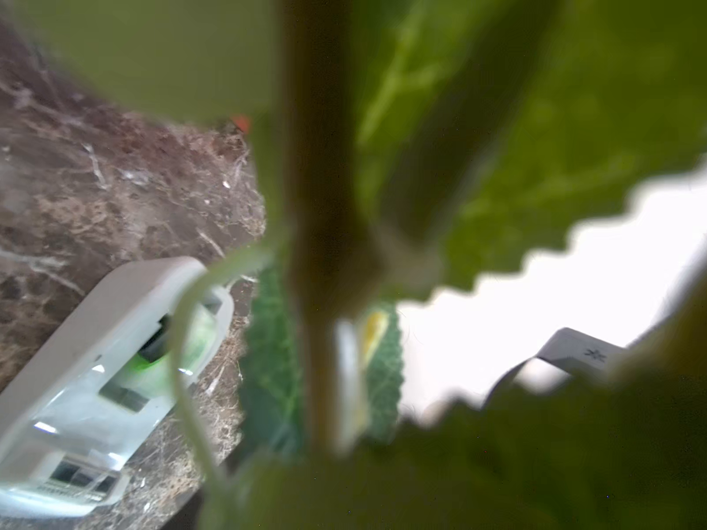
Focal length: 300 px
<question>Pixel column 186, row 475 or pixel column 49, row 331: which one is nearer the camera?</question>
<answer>pixel column 49, row 331</answer>
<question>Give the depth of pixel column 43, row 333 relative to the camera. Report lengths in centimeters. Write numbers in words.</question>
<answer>sixteen centimetres</answer>
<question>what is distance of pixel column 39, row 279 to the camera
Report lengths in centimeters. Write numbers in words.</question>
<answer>sixteen centimetres</answer>
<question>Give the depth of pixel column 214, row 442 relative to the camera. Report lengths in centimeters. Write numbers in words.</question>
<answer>twenty-four centimetres</answer>
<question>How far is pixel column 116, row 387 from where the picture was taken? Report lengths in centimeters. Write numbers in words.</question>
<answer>fifteen centimetres</answer>
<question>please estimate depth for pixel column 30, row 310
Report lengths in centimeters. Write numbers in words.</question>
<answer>sixteen centimetres</answer>
